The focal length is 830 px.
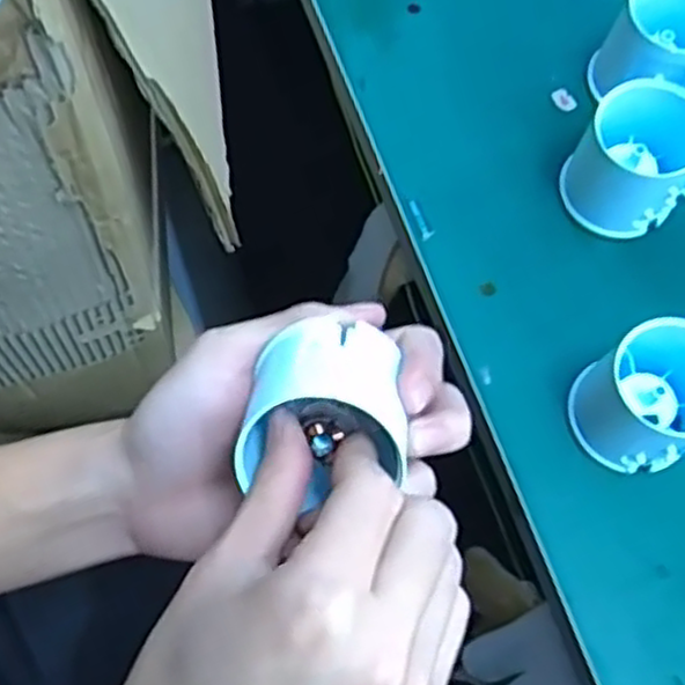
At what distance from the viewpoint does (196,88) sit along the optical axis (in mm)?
431

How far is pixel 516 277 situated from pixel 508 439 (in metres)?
0.083

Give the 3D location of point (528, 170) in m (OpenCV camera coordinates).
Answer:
(0.095, -0.088, 0.445)

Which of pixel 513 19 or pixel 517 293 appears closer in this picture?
pixel 517 293

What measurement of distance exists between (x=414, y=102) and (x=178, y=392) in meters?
0.243

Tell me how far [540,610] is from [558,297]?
0.680 ft

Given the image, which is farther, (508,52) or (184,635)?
(508,52)

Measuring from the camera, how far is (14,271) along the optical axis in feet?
1.313

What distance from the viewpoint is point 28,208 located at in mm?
362

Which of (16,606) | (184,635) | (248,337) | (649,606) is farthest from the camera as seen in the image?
(16,606)

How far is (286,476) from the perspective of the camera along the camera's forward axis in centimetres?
24.7

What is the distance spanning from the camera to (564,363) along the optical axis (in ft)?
1.307

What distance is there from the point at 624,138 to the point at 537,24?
102mm

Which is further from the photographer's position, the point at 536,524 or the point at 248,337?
the point at 536,524

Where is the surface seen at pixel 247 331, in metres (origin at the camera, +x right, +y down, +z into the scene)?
(-0.034, -0.004, 0.291)

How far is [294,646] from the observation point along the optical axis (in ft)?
0.641

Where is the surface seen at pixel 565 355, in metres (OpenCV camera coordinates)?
(0.105, 0.007, 0.401)

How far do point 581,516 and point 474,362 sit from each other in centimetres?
8.5

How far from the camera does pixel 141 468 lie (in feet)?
0.952

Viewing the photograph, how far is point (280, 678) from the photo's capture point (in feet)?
0.644

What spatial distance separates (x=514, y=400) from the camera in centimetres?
39.1

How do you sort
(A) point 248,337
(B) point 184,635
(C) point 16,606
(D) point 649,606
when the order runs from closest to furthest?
(B) point 184,635 < (A) point 248,337 < (D) point 649,606 < (C) point 16,606

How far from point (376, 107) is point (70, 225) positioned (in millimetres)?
174
